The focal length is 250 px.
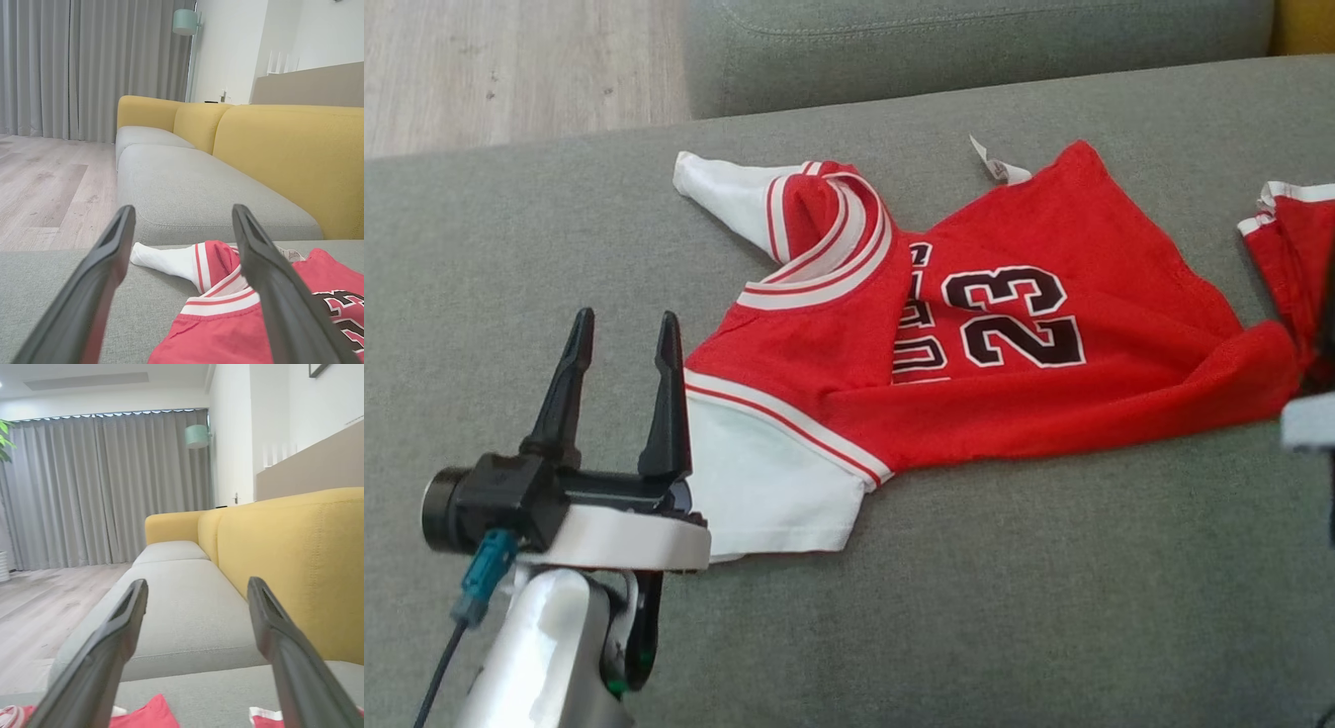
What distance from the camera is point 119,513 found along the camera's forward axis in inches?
141.39

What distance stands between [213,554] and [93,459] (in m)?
2.611

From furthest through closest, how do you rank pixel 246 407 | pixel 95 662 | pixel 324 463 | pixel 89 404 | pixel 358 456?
pixel 89 404 → pixel 246 407 → pixel 324 463 → pixel 358 456 → pixel 95 662

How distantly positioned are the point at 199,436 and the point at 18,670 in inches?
110.10

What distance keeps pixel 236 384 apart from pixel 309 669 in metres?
2.406

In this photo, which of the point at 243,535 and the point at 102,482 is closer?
the point at 243,535

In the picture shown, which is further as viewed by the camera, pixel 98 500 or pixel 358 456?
pixel 98 500

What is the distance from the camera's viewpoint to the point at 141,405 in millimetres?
3382

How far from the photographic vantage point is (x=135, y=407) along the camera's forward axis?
11.096 ft

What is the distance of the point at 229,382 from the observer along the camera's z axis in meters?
2.242

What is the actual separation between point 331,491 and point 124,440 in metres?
3.397

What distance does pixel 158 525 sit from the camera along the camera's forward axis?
9.270ft

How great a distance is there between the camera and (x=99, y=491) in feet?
11.664

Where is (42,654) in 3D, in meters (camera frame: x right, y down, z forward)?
(-0.704, 0.548, 1.243)

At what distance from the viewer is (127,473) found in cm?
354.8

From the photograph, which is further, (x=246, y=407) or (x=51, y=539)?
(x=51, y=539)

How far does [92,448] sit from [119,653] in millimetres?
3863

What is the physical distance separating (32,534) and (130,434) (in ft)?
6.333

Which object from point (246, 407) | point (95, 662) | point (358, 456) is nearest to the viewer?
point (95, 662)

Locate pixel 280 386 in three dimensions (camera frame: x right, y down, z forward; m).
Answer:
(0.661, -1.068, 1.698)

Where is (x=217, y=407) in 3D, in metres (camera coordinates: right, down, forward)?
(0.393, -1.533, 2.859)

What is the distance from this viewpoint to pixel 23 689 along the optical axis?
3.179 ft

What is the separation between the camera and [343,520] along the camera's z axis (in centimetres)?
49.0
